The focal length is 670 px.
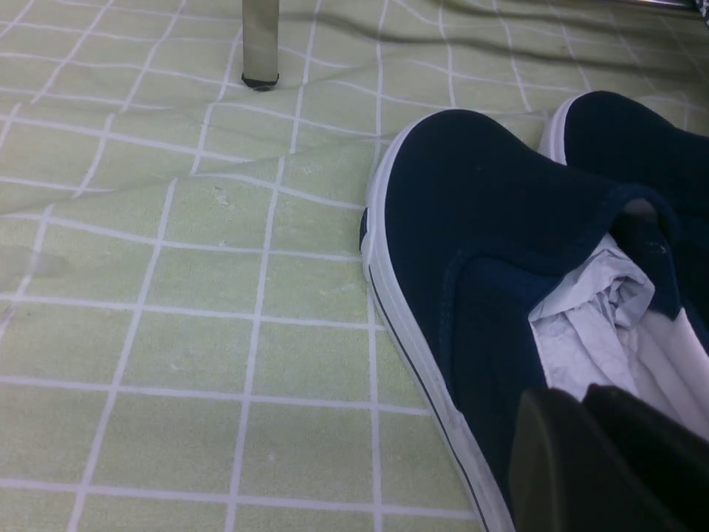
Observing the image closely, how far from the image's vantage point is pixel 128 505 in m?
0.22

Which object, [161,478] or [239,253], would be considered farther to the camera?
[239,253]

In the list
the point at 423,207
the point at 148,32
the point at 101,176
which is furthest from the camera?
the point at 148,32

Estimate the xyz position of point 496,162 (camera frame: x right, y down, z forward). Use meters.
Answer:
(0.057, -0.042, 0.275)

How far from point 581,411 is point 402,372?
0.17 metres

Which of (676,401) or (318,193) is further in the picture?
(318,193)

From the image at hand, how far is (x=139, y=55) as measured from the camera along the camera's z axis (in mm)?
410

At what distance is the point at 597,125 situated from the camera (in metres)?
0.34

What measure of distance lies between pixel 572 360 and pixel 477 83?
25.5 cm

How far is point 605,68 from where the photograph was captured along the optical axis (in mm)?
485

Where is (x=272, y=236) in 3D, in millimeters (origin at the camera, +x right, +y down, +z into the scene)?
(-38, -14, 310)

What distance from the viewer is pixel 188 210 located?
310 millimetres

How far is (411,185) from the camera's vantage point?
29.3 cm

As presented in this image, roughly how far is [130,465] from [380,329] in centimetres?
11.3

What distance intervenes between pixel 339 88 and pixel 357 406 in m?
0.22

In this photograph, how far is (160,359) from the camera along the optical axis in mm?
256

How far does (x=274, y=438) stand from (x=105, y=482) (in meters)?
0.06

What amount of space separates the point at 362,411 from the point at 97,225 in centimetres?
14.6

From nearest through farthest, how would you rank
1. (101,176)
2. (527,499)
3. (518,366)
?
(527,499), (518,366), (101,176)

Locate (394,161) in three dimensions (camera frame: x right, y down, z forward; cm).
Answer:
(1.9, -4.9, 31.2)

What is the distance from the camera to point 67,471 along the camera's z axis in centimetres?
22.1

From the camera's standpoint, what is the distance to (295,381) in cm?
25.9

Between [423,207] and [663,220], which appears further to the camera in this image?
[423,207]
